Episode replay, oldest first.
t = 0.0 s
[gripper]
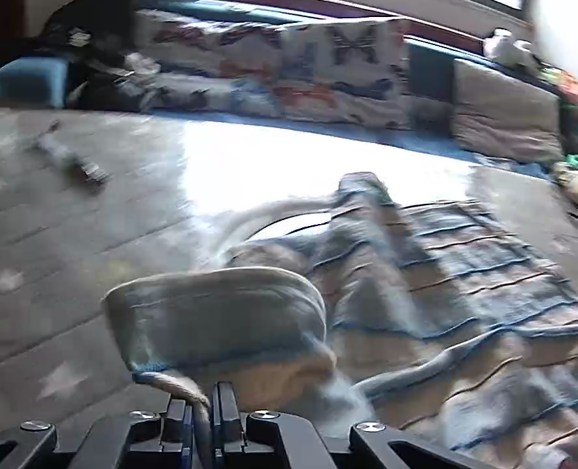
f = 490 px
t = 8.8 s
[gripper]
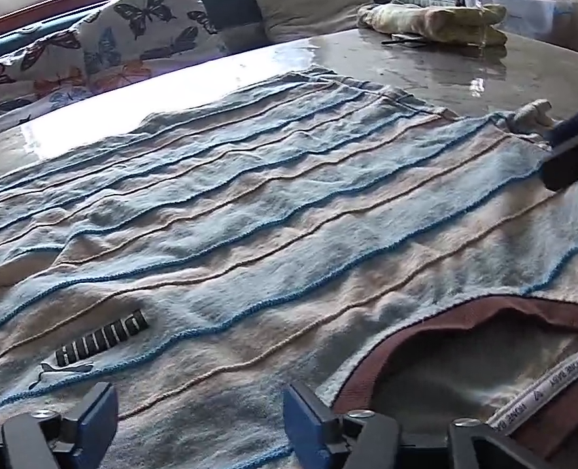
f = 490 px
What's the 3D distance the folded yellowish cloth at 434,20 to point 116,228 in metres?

0.51

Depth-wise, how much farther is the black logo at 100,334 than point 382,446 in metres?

0.12

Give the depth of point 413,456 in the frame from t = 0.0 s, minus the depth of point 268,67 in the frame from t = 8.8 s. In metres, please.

-0.49

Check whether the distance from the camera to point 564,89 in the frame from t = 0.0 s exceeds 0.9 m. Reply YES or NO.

YES

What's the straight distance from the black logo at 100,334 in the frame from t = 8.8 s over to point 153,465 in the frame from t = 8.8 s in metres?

0.08

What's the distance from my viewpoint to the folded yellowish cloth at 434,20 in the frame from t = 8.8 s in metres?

0.59

